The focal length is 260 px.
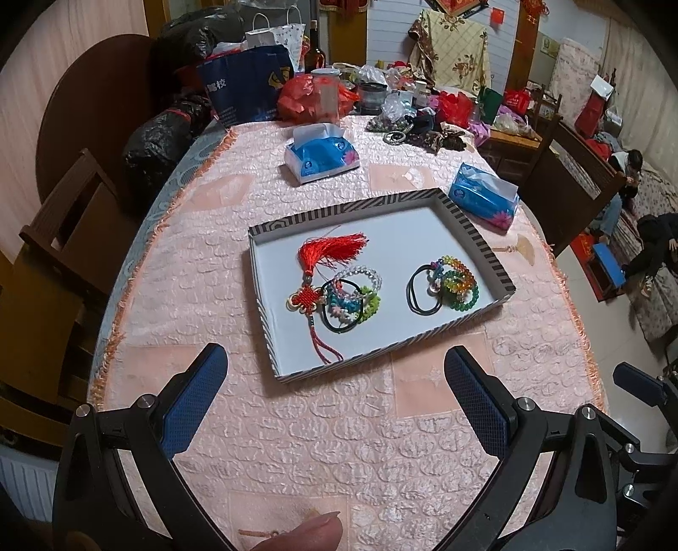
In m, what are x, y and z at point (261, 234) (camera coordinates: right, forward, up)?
(-0.112, 0.384, 0.066)

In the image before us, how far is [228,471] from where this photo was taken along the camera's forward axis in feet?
0.704

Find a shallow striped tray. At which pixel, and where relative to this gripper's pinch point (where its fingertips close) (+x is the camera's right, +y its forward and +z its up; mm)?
(478,248), offset (222, 230, 80)

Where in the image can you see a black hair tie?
(351, 303)

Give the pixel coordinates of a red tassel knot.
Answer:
[326,254]

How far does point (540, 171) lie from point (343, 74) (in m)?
0.841

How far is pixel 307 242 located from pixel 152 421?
337 mm

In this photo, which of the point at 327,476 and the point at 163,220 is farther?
the point at 163,220

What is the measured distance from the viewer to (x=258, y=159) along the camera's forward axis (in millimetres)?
542

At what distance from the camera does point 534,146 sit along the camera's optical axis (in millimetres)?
1457

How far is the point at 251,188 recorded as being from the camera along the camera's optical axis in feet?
1.588

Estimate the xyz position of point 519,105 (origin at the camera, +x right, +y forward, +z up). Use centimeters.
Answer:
(217.0, 198.3, 203.0)

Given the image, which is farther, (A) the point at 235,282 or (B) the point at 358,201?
(B) the point at 358,201

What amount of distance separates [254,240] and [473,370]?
0.361 m

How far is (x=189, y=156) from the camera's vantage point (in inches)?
23.96

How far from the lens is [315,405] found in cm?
26.5

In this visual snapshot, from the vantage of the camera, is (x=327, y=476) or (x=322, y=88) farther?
(x=322, y=88)

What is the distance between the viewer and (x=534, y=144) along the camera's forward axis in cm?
146.9

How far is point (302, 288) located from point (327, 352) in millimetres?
93

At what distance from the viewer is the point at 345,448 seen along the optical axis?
0.236m
